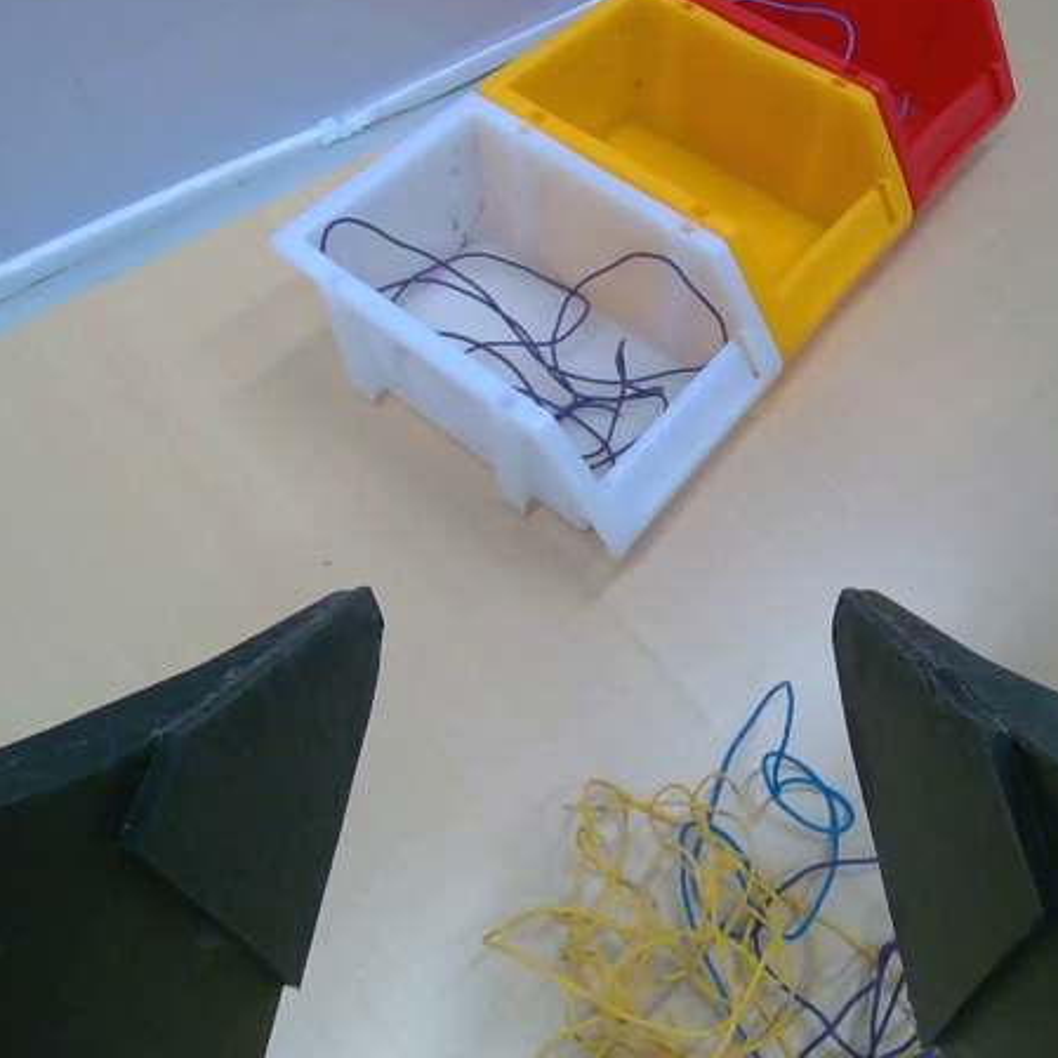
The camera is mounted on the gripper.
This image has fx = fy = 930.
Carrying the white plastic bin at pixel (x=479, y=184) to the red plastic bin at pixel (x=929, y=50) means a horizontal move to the right in the frame.
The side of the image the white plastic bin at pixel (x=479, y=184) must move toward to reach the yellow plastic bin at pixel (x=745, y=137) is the right.
